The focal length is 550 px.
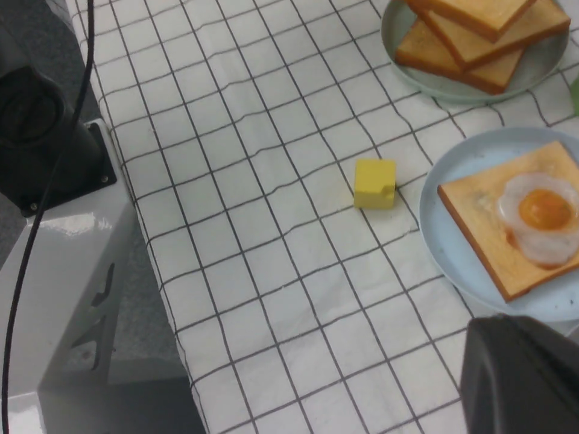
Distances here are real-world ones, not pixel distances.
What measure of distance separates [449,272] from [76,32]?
53.0 cm

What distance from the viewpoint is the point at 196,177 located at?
1.843 ft

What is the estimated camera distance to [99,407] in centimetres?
65.1

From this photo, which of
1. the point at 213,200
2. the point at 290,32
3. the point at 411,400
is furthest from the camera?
the point at 290,32

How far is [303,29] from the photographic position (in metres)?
0.64

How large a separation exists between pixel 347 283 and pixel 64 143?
0.936 feet

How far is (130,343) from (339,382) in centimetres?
94.5

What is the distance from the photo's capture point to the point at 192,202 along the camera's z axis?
54.7 cm

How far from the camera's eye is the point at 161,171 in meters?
0.57

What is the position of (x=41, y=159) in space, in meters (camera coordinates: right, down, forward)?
(-0.224, -0.052, 0.496)

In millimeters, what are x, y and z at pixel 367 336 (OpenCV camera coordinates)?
(65, 101, 461)

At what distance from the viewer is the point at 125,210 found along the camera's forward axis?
550 millimetres

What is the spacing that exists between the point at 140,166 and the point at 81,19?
24.6cm

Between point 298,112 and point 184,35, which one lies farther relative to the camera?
point 184,35

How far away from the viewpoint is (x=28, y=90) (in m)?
0.43

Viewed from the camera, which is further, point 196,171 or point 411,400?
point 196,171

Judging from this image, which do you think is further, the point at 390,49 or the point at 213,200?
the point at 390,49

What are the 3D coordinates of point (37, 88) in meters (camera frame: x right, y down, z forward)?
(-0.200, -0.102, 0.436)

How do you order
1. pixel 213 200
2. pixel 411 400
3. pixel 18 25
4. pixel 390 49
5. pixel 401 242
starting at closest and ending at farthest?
pixel 411 400, pixel 401 242, pixel 213 200, pixel 390 49, pixel 18 25

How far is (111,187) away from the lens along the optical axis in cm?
56.0

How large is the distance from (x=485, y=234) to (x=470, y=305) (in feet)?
0.20

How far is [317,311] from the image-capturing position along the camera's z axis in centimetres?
47.7

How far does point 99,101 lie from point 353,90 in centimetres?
28.8
